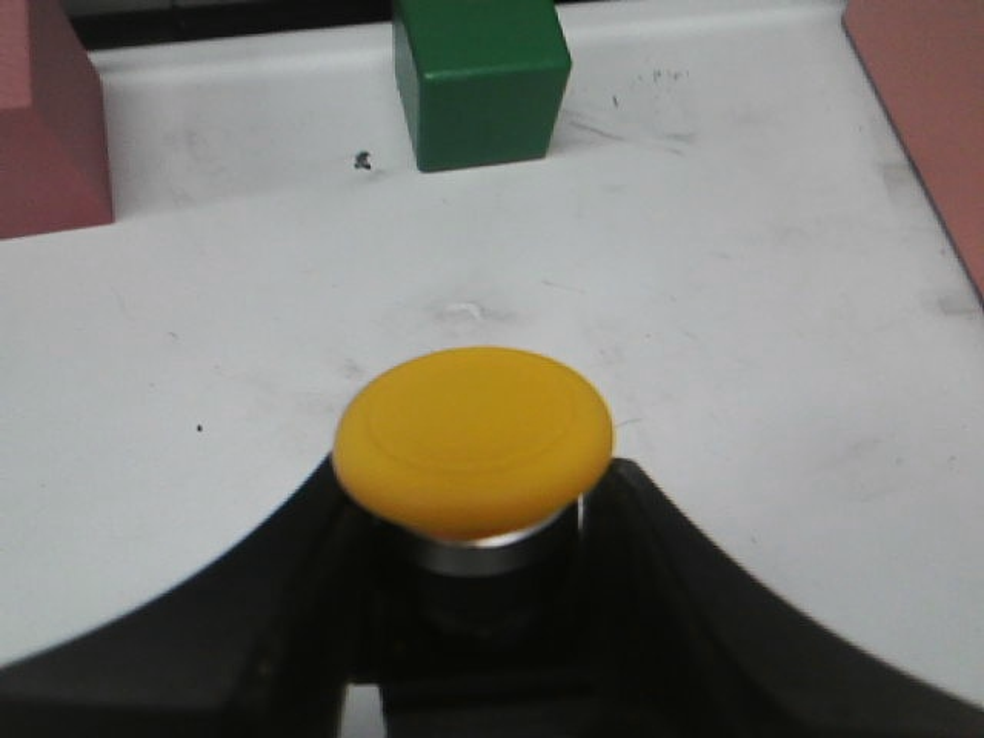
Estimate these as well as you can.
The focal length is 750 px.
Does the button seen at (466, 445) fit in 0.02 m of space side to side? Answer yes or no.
No.

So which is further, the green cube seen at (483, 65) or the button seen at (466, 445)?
The green cube.

